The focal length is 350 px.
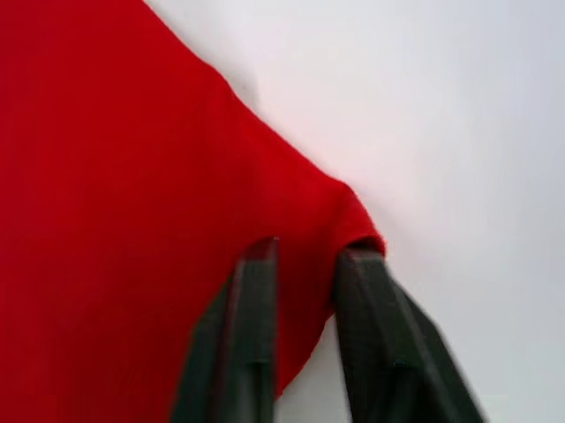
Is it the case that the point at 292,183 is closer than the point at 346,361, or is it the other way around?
the point at 346,361

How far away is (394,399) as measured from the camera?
61 millimetres

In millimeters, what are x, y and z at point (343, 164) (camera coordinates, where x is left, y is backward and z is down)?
(-19, -106, -14)

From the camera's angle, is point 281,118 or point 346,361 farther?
point 281,118

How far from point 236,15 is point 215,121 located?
0.043 meters

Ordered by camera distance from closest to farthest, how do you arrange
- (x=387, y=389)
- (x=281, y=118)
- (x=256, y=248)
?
(x=387, y=389), (x=256, y=248), (x=281, y=118)

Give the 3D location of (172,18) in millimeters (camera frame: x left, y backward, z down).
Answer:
(41, -126, -70)

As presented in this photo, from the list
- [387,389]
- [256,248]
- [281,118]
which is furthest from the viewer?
[281,118]

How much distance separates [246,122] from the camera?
0.114 m

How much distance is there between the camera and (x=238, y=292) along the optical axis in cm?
6.7

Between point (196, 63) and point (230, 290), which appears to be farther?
point (196, 63)

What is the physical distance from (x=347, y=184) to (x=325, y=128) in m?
0.020

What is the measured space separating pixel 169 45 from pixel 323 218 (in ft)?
0.278

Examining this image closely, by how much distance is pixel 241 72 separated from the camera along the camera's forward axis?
118 mm

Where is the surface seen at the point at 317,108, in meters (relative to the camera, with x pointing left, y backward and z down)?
(-0.011, -0.113, -0.033)

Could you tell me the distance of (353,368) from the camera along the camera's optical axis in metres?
0.073

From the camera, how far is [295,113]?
4.44 inches

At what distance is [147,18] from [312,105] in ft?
0.232

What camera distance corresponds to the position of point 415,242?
9.9cm

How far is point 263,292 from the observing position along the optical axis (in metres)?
0.067

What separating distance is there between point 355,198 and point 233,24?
77 millimetres

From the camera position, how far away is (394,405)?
6.1 cm

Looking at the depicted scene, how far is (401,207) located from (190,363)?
2.83 inches
